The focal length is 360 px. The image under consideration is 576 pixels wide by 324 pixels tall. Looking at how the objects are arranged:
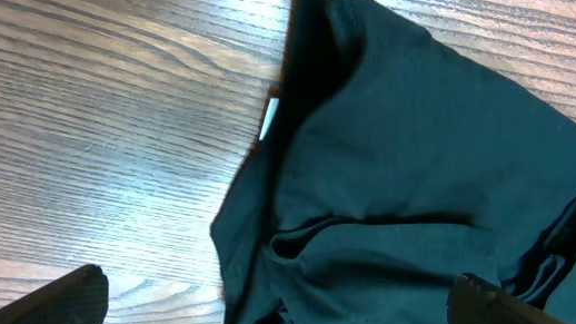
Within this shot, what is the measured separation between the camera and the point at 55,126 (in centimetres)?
18.5

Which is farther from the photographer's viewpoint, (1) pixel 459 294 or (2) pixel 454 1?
(2) pixel 454 1

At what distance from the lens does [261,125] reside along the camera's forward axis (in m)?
0.205

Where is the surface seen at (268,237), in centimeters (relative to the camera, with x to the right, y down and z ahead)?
(-1.2, 4.5, 21.6)

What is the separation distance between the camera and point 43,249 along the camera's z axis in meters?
0.215

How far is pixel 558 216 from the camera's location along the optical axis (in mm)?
264

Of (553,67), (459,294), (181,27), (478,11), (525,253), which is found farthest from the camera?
(525,253)

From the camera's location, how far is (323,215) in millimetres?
212

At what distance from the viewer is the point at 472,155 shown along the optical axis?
0.736ft

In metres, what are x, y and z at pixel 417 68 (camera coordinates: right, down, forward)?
(0.068, -0.049, 0.190)

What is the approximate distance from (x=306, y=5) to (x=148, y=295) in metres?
0.209

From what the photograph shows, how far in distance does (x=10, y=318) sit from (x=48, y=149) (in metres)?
0.153

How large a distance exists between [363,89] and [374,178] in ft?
0.178

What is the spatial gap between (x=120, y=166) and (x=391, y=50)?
0.159m

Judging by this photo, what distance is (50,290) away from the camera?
0.242 feet

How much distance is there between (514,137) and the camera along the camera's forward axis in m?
0.225

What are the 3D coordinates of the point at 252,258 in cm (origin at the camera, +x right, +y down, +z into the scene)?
(-2.3, 6.3, 23.4)

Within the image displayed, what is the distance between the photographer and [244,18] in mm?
178

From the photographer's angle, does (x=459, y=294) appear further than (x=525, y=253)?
No

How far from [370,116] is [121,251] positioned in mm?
173

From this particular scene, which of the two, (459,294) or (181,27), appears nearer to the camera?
(459,294)

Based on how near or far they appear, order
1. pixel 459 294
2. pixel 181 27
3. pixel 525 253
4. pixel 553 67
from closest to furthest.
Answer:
pixel 459 294 < pixel 181 27 < pixel 553 67 < pixel 525 253

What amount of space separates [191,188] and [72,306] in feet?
0.448
